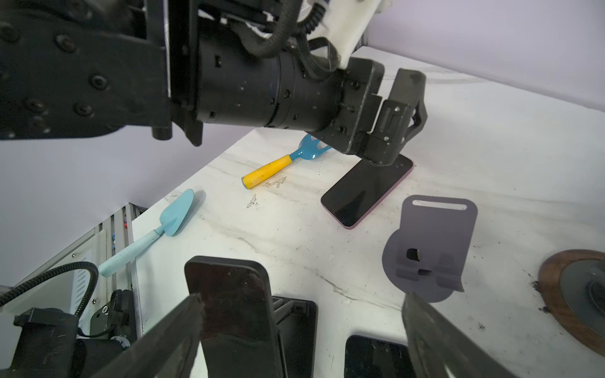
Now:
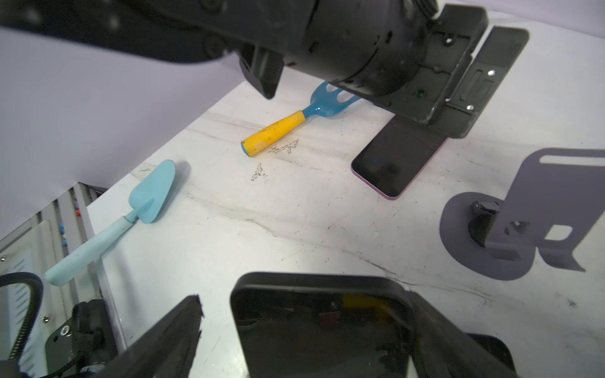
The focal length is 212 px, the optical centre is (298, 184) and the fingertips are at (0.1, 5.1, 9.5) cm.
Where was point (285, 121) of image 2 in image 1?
[276, 162]
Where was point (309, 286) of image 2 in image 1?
[221, 263]
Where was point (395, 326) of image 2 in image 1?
[261, 287]
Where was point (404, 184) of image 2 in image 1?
[359, 216]
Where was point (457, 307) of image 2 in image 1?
[385, 321]
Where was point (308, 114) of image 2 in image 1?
[295, 157]
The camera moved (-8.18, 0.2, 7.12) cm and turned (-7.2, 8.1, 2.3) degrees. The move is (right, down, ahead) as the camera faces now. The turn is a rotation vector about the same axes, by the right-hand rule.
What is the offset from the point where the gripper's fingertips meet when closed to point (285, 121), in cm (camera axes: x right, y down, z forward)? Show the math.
Match in image 1: (276, 162)
Lens distortion: small
Corrected for the turn = (276, 162) rotated by (7.2, -8.1, -2.3) degrees = (243, 135)
Parallax in x = 243 − 285 = -42 px
Pixels from centre = 243 − 298 = -55 px
Depth = (focal length × move right − pixels from centre × move ahead) / parallax = (212 × (-8.18) − (-55) × 7.12) / (-42) = (-1734.16 − (-391.6)) / (-42) = -1342.56 / (-42) = 32.0 cm
Right of the camera ≈ -2.0 cm
Down from the camera ≈ -8.9 cm
Offset = (right, down, depth) − fingertips = (-2.0, -8.9, 32.0) − (0.1, 5.1, 9.5) = (-2.1, -14.0, 22.5) cm
Between the fingers? no
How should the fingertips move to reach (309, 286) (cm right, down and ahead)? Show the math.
Match in image 1: (221, 263)
Lens distortion: small
Corrected for the turn = (221, 263) rotated by (7.2, -8.1, -2.3) degrees = (192, 241)
Parallax in x = 192 − 309 = -117 px
Pixels from centre = 192 − 298 = -106 px
Depth = (focal length × move right − pixels from centre × move ahead) / parallax = (212 × (-8.18) − (-106) × 7.12) / (-117) = (-1734.16 − (-754.72)) / (-117) = -979.44 / (-117) = 8.4 cm
Right of the camera ≈ 0.4 cm
Down from the camera ≈ 3.7 cm
Offset = (right, down, depth) − fingertips = (0.4, 3.7, 8.4) − (0.1, 5.1, 9.5) = (0.3, -1.4, -1.1) cm
Between the fingers? maybe
